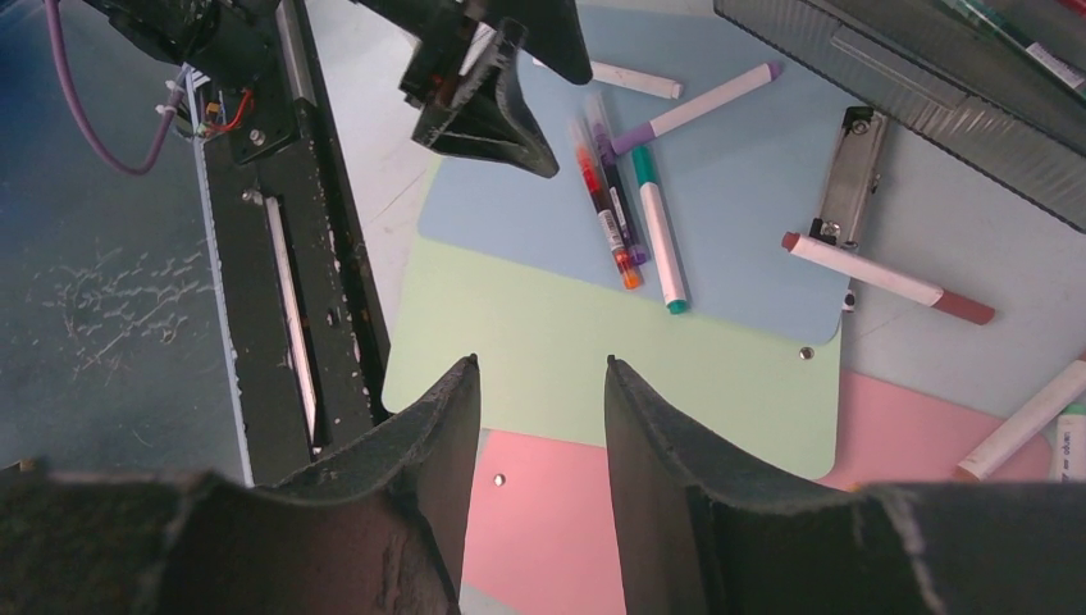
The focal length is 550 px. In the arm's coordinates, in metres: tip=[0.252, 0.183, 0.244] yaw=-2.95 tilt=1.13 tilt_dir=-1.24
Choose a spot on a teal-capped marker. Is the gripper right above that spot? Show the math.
Teal-capped marker: at (672, 288)
Going straight down, the gripper lands at: (644, 406)
Error right in the picture ≈ 0.023 m
Error up in the picture ≈ 0.074 m
Picture right, in the arm's axes = (cos(yaw), sin(yaw)) = (cos(-2.95), sin(-2.95)) = (-0.982, -0.190)
Picture up, in the arm's axes = (-sin(yaw), cos(yaw)) = (0.190, -0.982)
Move = error right * picture right + error up * picture up = 0.023 * (-0.982, -0.190) + 0.074 * (0.190, -0.982) = (-0.009, -0.077) m
Target = tip + move = (0.252, 0.183) + (-0.009, -0.077) = (0.243, 0.106) m
Distance to move = sqrt((-0.009)^2 + (-0.077)^2) = 0.078 m
Lined up (within 0.02 m)? 0.078 >= 0.02, so no
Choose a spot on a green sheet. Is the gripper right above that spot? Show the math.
Green sheet: at (541, 323)
Going straight down, the gripper lands at: (644, 406)
Error right in the picture ≈ -0.071 m
Error up in the picture ≈ 0.060 m
Picture right, in the arm's axes = (cos(yaw), sin(yaw)) = (cos(-2.95), sin(-2.95)) = (-0.982, -0.190)
Picture up, in the arm's axes = (-sin(yaw), cos(yaw)) = (0.190, -0.982)
Move = error right * picture right + error up * picture up = -0.071 * (-0.982, -0.190) + 0.060 * (0.190, -0.982) = (0.081, -0.045) m
Target = tip + move = (0.252, 0.183) + (0.081, -0.045) = (0.333, 0.138) m
Distance to move = sqrt(0.081^2 + (-0.045)^2) = 0.093 m
Lined up (within 0.02 m)? 0.093 >= 0.02, so no
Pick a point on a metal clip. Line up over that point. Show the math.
Metal clip: at (853, 176)
Going straight down, the gripper lands at: (644, 406)
Error right in the picture ≈ 0.137 m
Error up in the picture ≈ 0.139 m
Picture right, in the arm's axes = (cos(yaw), sin(yaw)) = (cos(-2.95), sin(-2.95)) = (-0.982, -0.190)
Picture up, in the arm's axes = (-sin(yaw), cos(yaw)) = (0.190, -0.982)
Move = error right * picture right + error up * picture up = 0.137 * (-0.982, -0.190) + 0.139 * (0.190, -0.982) = (-0.108, -0.163) m
Target = tip + move = (0.252, 0.183) + (-0.108, -0.163) = (0.144, 0.020) m
Distance to move = sqrt((-0.108)^2 + (-0.163)^2) = 0.196 m
Lined up before moving (within 0.02 m)? 0.196 >= 0.02, so no
